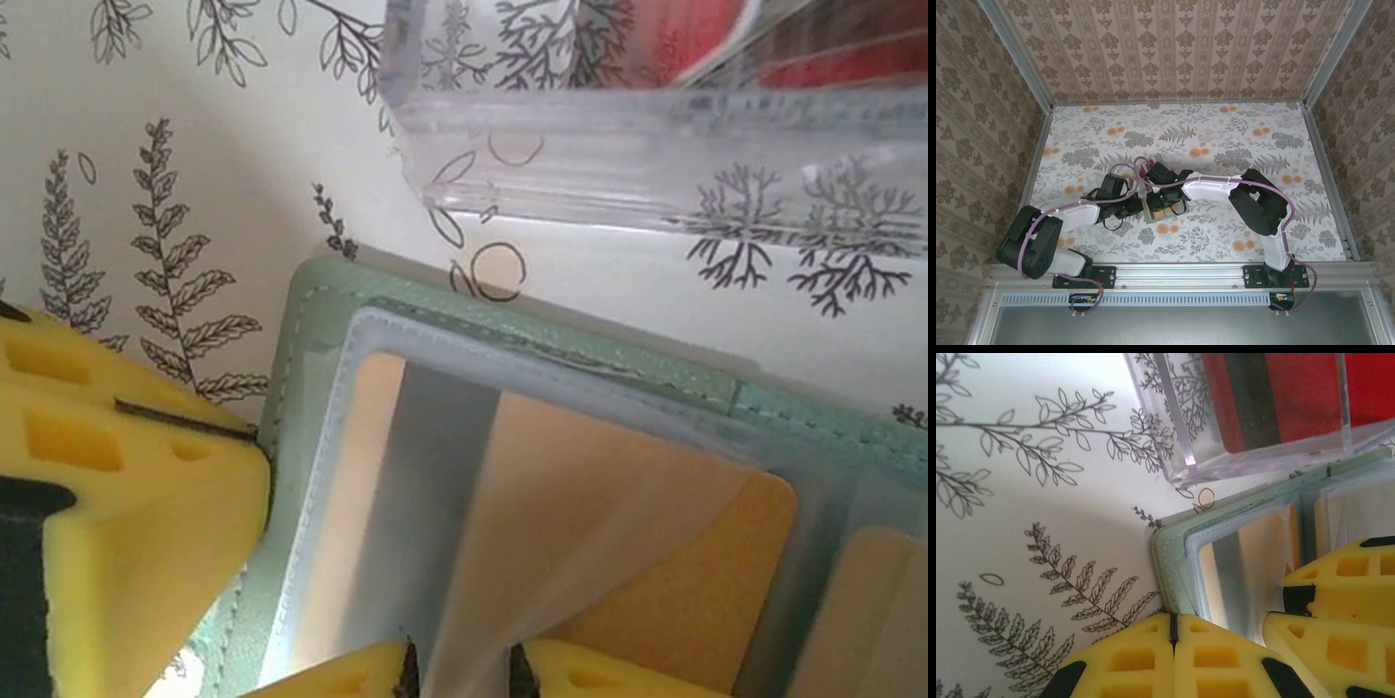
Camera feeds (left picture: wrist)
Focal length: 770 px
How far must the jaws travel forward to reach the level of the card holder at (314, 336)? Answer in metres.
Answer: Roughly 0.030 m
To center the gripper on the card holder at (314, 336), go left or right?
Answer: Left
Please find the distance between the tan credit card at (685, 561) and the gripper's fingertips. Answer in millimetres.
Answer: Roughly 30 mm
